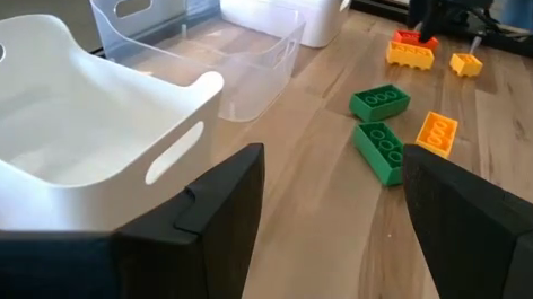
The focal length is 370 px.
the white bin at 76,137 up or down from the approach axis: down
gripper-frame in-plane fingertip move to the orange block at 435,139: 11 centimetres right; 10 centimetres down
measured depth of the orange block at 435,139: 35 centimetres
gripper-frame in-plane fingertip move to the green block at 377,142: 6 centimetres right; 10 centimetres down
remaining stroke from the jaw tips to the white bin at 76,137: 18 centimetres
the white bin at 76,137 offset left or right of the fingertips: 20 centimetres left
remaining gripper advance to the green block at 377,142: 21 centimetres
